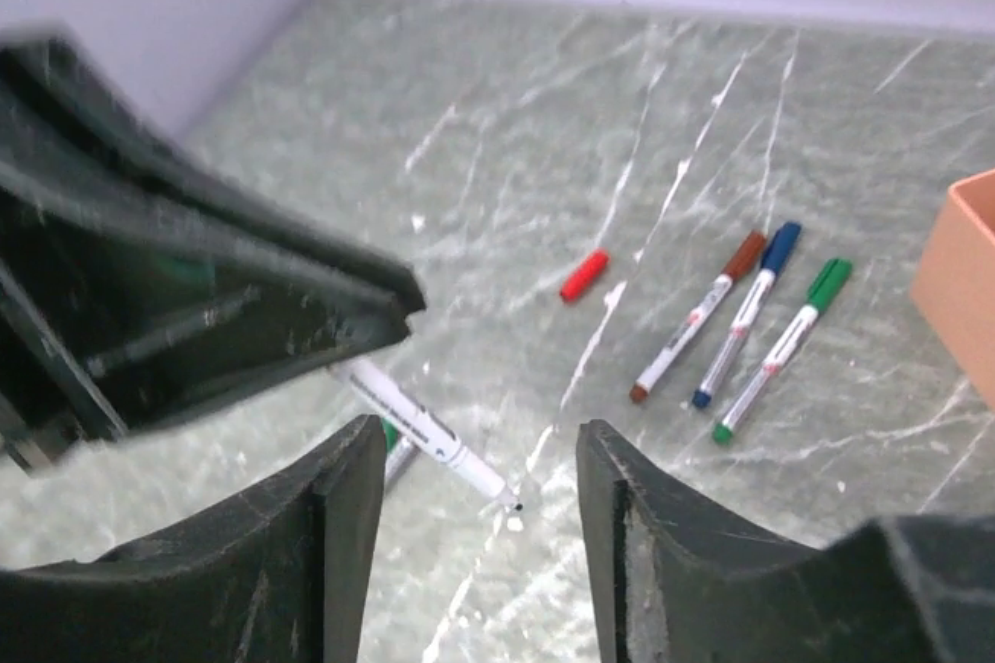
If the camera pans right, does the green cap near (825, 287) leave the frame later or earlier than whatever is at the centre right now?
Later.
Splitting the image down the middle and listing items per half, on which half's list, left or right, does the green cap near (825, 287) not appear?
Left.
